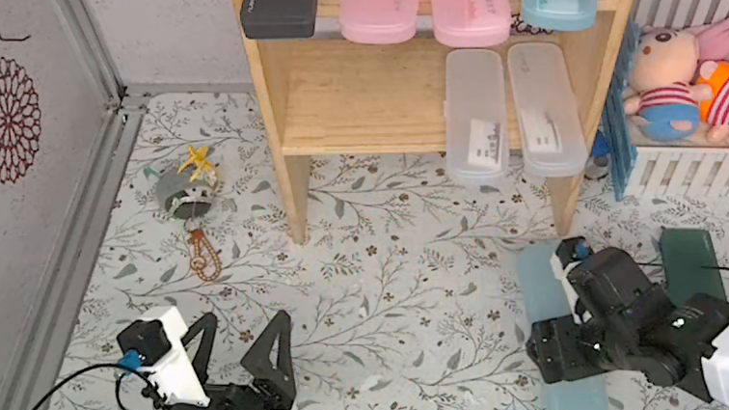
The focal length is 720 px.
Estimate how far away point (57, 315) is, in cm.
99.2
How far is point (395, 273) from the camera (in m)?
1.012
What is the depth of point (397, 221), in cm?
106.6
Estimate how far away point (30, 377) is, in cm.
93.0
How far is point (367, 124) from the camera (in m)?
0.908
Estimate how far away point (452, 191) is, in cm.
110.3
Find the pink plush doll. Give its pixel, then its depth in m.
(668, 65), 1.064 m
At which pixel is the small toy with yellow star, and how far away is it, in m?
(192, 191), 1.027 m
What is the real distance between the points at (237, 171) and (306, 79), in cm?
25.2
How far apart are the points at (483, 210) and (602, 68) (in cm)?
35.9
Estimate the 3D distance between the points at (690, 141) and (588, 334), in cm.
45.7
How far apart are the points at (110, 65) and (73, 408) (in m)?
0.592
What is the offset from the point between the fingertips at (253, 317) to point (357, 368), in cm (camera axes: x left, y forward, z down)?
-8.7, 20.3, 11.0
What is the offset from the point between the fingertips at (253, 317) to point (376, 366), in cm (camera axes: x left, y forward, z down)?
-11.1, 20.6, 10.9
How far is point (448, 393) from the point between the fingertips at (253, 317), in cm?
30.5
